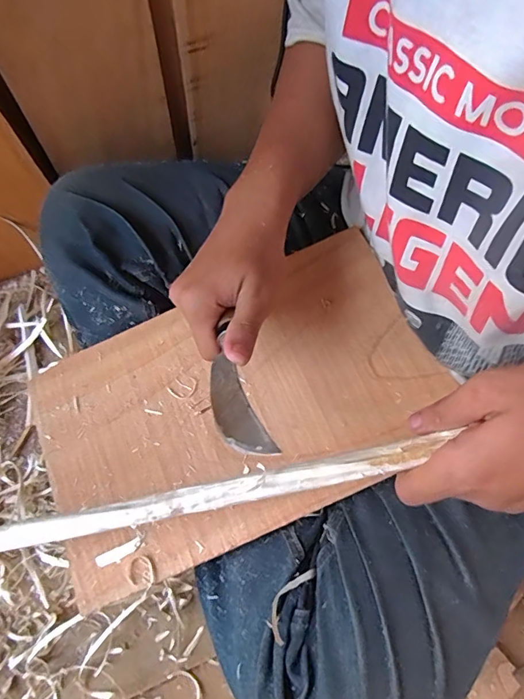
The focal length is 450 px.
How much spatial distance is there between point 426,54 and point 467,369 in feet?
0.669

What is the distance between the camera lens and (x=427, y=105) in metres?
0.234

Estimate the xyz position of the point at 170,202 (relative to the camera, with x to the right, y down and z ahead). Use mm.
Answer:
(-85, -136, 418)

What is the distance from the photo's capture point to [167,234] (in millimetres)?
404

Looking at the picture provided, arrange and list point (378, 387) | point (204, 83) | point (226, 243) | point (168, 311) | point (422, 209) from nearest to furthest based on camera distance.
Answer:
point (422, 209) < point (226, 243) < point (378, 387) < point (168, 311) < point (204, 83)

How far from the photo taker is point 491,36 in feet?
0.638

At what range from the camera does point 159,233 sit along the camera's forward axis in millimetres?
403

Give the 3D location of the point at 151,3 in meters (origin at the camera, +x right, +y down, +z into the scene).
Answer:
(-0.089, -0.280, 0.365)

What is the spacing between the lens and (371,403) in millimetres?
354

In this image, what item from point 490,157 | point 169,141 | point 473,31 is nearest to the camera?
point 473,31

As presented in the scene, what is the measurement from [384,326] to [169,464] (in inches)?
8.16

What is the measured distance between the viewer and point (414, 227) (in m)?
0.292

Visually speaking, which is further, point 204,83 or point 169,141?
point 169,141

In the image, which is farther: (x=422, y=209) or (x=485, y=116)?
(x=422, y=209)

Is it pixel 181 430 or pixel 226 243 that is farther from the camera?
pixel 181 430

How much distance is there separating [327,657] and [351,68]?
1.219 ft

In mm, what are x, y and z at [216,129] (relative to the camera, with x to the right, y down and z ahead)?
(-51, -244, 498)

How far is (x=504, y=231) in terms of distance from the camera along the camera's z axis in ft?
0.777

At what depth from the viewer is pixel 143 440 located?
367 mm

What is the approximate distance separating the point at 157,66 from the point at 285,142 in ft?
0.578

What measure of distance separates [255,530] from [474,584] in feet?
0.522

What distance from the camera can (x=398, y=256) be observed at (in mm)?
309

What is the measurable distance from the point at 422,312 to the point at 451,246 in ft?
0.187
